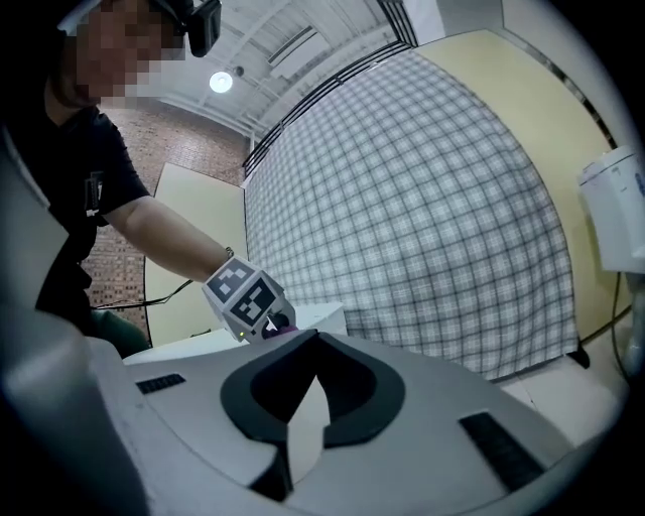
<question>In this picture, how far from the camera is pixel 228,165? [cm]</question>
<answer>293.8cm or so.</answer>
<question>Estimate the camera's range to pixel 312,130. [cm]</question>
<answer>78.4cm.</answer>
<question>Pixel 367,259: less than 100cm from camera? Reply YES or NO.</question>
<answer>YES.</answer>
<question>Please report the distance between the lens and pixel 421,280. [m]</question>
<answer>Close to 0.461m.</answer>
